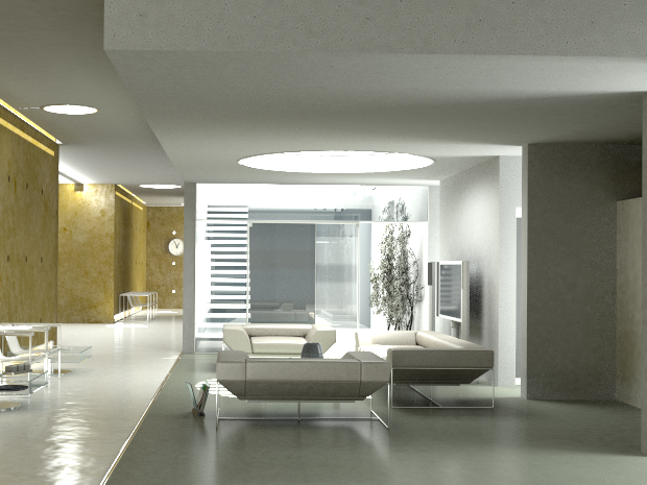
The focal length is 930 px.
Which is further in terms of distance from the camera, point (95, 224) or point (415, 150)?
point (95, 224)

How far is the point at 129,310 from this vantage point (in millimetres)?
25171

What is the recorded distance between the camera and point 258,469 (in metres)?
6.22

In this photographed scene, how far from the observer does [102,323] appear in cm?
2141

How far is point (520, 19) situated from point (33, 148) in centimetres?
872

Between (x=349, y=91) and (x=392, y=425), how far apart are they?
2988mm

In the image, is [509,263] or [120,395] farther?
[509,263]

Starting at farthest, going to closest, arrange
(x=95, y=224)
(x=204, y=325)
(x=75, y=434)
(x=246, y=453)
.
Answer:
(x=95, y=224), (x=204, y=325), (x=75, y=434), (x=246, y=453)

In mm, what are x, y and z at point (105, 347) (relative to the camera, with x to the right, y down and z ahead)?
(-3623, 1757, 15186)

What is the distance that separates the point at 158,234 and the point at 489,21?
24.5 meters

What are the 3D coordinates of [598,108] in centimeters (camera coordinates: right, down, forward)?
(226, -110, 783)

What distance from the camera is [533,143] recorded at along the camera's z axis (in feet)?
32.6

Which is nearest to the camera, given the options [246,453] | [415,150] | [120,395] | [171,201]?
[246,453]

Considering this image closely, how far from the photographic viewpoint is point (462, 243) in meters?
12.7

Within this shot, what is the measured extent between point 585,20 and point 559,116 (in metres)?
2.34

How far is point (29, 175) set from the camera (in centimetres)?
1254

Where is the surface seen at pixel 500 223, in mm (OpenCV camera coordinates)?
(2059, -217, 10995)

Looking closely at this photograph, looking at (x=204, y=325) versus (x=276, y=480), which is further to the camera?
(x=204, y=325)

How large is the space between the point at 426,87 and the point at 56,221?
9.16 meters

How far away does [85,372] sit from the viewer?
11603 millimetres

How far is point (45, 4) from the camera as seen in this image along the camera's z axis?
265 inches

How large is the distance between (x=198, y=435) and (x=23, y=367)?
250cm

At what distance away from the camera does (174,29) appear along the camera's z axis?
5.65 meters
